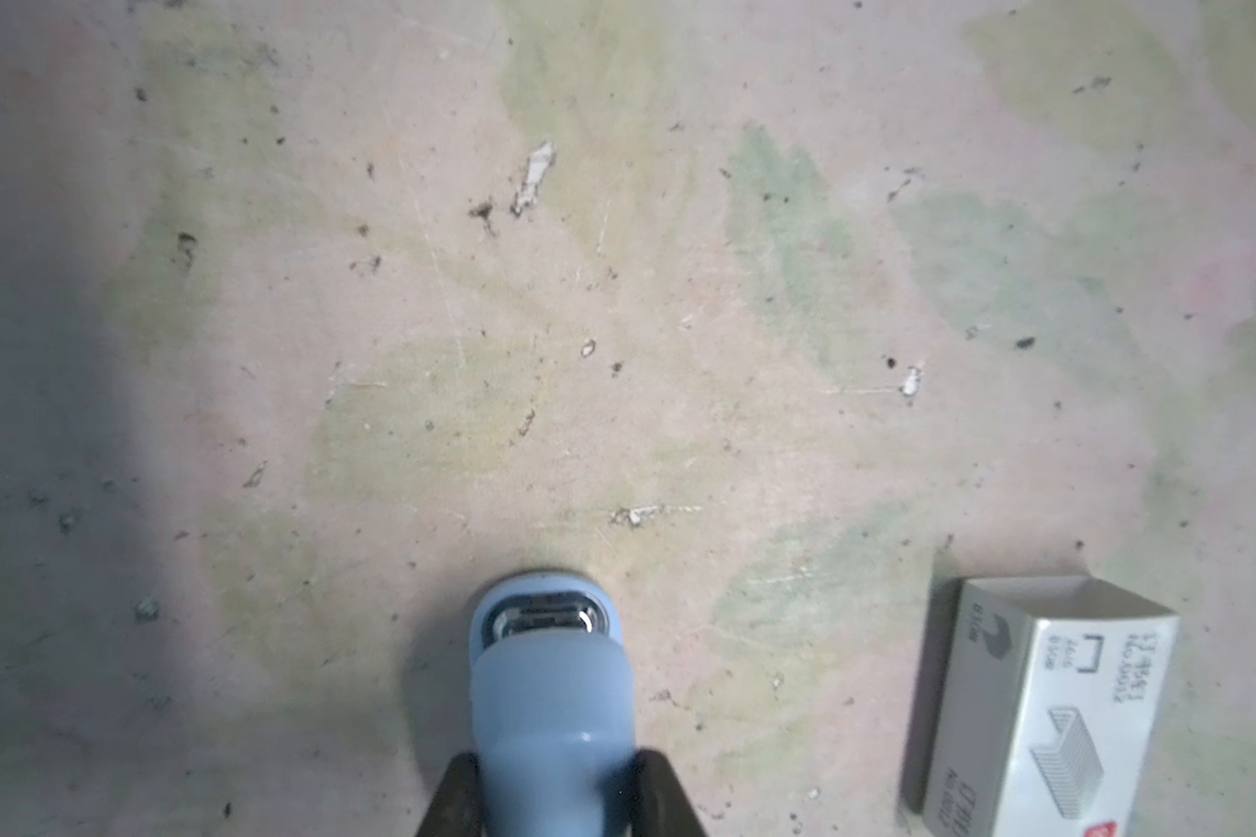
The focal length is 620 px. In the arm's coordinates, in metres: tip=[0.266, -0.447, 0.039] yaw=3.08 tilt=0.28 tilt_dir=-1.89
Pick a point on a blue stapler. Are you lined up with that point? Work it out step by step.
Blue stapler: pixel (546, 680)
Going straight down, the gripper lands at: (548, 780)
Gap right in the image ≈ -0.001 m
Gap up in the image ≈ 0.018 m
Image right, in the arm's axes = (cos(yaw), sin(yaw)) = (cos(3.08), sin(3.08)) = (-0.998, 0.062)
Image up, in the arm's axes = (-sin(yaw), cos(yaw)) = (-0.062, -0.998)
Move = gap right × image right + gap up × image up = -0.001 × (-0.998, 0.062) + 0.018 × (-0.062, -0.998) = (0.000, -0.018) m
New position = tip + move = (0.266, -0.447) + (0.000, -0.018) = (0.266, -0.465) m
Length of the move = √(0.000² + (-0.018)²) = 0.018 m
Lined up (within 0.02 m)? 0.018 < 0.02, so yes
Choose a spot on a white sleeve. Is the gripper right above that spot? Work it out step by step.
White sleeve: pixel (1051, 737)
Going straight down, the gripper lands at: (548, 780)
Gap right in the image ≈ 0.096 m
Gap up in the image ≈ -0.008 m, after correcting for the viewing angle (in raw pixels, the point is above the landing spot)
Image right, in the arm's axes = (cos(yaw), sin(yaw)) = (cos(3.08), sin(3.08)) = (-0.998, 0.062)
Image up, in the arm's axes = (-sin(yaw), cos(yaw)) = (-0.062, -0.998)
Move = gap right × image right + gap up × image up = 0.096 × (-0.998, 0.062) + (-0.008) × (-0.062, -0.998) = (-0.095, 0.014) m
New position = tip + move = (0.266, -0.447) + (-0.095, 0.014) = (0.171, -0.433) m
Length of the move = √((-0.095)² + 0.014²) = 0.096 m
Lined up (within 0.02 m)? 0.096 ≥ 0.02, so no
